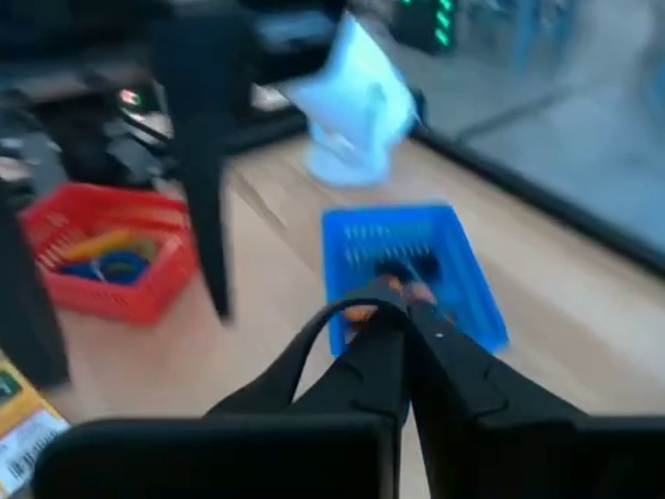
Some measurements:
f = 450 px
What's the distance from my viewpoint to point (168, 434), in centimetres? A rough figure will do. 3 cm, roughly.
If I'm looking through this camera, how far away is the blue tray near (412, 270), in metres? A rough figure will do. 0.38 m from the camera.
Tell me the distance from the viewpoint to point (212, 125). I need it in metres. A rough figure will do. 0.12 m or so.
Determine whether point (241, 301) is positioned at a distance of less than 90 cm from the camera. Yes
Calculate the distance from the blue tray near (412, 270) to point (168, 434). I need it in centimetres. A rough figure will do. Straight line: 36 cm.
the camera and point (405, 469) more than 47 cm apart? No
